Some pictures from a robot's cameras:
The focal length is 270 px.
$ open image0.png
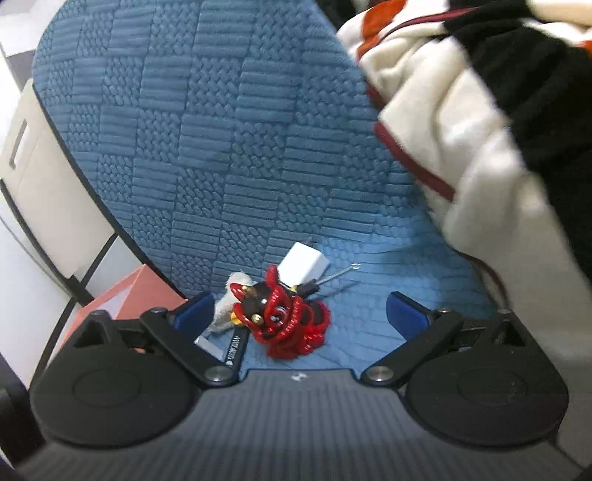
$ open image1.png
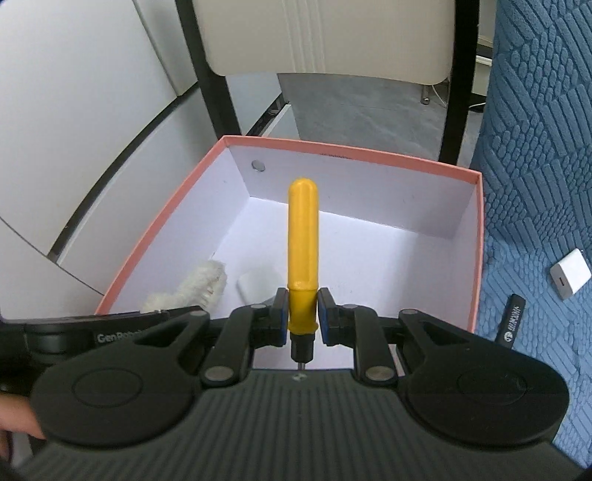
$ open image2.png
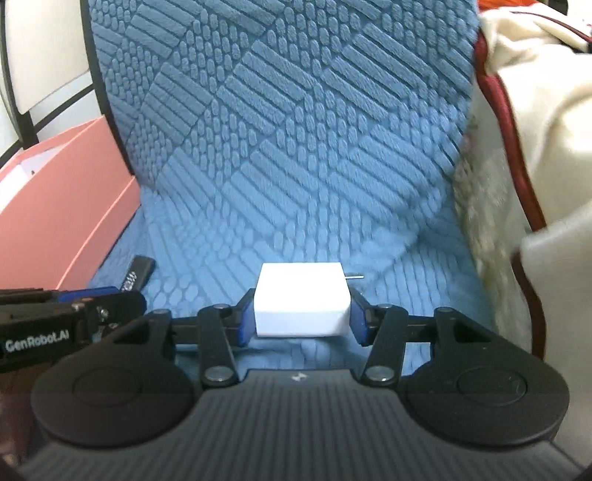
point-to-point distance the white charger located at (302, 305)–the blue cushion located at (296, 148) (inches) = 6
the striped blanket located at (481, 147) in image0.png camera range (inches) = 5
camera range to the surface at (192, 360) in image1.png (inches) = 3
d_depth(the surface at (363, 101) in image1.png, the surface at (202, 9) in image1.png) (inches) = 41
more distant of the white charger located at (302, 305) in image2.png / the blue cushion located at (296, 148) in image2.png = blue cushion
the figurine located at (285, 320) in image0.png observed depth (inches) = 9
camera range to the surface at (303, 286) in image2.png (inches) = 5
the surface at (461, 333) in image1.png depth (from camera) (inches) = 3
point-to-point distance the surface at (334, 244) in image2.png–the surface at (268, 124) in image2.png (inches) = 5
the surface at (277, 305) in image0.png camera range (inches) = 9
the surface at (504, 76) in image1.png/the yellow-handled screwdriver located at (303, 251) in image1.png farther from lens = surface at (504, 76) in image1.png
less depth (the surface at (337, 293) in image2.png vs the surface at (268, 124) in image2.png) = surface at (337, 293) in image2.png
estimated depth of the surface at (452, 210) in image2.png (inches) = 9
